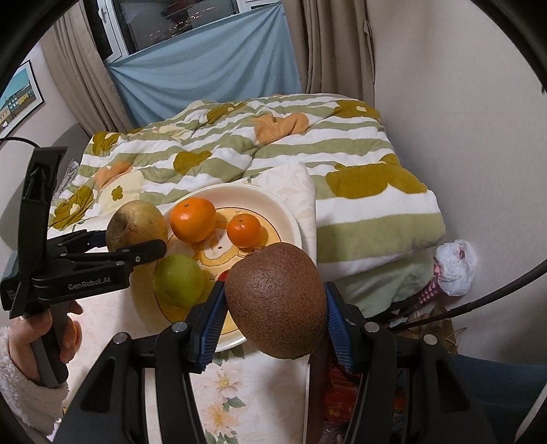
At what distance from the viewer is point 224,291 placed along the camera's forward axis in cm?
10.6

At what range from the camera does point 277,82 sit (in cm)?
114.0

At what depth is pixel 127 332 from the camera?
0.196 meters

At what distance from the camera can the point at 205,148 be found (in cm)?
76.8

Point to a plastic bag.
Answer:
(455, 266)

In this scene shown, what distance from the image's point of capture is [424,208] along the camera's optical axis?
0.329 meters

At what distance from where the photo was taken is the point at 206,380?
0.159 metres

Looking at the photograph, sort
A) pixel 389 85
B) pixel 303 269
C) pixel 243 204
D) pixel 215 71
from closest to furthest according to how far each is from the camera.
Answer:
pixel 303 269, pixel 243 204, pixel 389 85, pixel 215 71

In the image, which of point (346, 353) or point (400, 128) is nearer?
point (346, 353)

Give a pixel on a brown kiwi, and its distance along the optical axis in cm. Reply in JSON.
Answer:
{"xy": [277, 301], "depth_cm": 9.0}

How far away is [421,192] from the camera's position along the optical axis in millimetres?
341

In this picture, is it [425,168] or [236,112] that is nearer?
[425,168]

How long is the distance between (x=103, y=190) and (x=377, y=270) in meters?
1.089

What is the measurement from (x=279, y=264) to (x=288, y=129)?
743 millimetres

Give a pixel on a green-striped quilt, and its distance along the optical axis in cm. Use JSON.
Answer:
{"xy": [274, 154], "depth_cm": 67.5}

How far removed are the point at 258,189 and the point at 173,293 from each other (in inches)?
5.78

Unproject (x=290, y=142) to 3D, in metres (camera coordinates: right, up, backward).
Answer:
(0.060, 0.324, -0.695)

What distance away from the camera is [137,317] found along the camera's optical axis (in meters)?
0.207

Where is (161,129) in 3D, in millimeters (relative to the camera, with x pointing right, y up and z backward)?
(-574, 532, -870)

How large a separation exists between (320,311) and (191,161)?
0.710 metres
